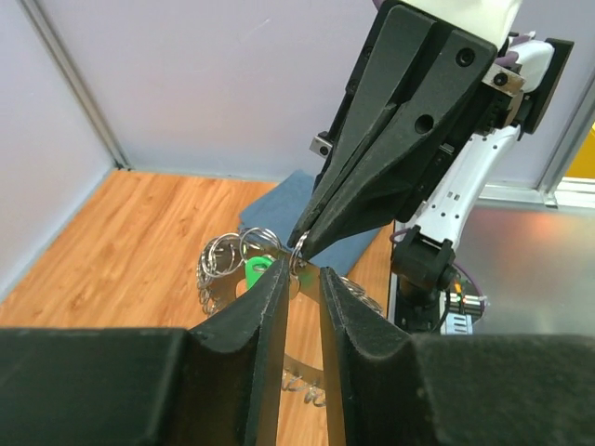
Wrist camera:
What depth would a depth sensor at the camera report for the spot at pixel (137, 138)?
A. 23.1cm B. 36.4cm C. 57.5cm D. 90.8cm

D

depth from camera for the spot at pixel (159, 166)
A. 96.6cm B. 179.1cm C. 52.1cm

A

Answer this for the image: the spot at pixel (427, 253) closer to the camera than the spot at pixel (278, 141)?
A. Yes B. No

A

